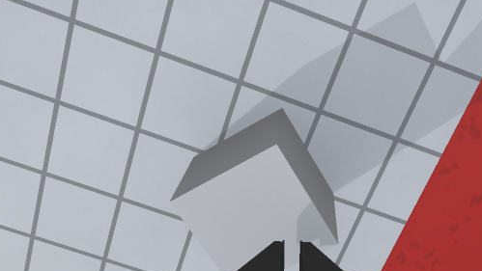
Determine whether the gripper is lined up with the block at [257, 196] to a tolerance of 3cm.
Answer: Yes.
